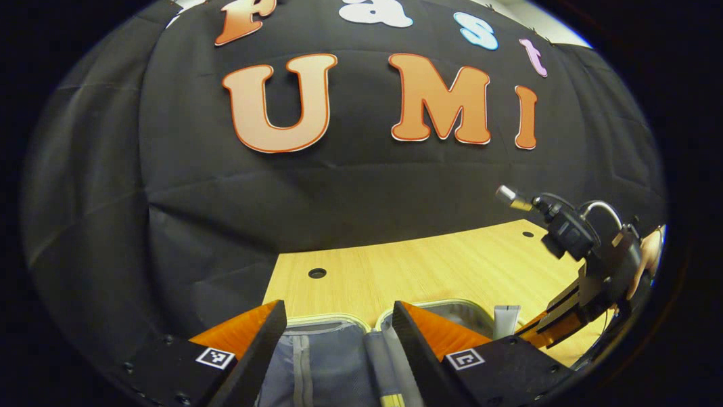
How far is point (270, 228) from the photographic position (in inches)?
26.83

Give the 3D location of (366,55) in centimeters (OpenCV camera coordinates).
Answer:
(2.9, -46.8, 47.0)

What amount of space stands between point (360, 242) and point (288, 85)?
62.3cm

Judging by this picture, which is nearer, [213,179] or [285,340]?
[285,340]

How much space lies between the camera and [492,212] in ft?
2.596

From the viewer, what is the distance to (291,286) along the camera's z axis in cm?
57.9

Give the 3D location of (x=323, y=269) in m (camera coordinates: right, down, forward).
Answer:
(-0.120, 0.244, 0.661)

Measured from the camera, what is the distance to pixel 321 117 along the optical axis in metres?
0.548

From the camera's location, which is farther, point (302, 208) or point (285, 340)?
point (302, 208)

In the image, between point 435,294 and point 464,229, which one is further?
point 464,229

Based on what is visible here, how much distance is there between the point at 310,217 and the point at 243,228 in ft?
0.798

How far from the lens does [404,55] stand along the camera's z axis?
449 millimetres

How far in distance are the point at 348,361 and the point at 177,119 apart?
2.876ft

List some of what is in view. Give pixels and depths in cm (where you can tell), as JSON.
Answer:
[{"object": "white tube", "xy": [506, 318]}, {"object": "wooden desk", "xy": [423, 269], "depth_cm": 62.5}, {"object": "black cloth wall", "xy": [111, 222]}, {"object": "opened suitcase", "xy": [321, 384]}]

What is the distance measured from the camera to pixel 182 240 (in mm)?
582

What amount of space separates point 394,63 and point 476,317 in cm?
73.4

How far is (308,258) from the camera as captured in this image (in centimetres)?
72.6

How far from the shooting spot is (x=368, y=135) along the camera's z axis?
1.902 ft
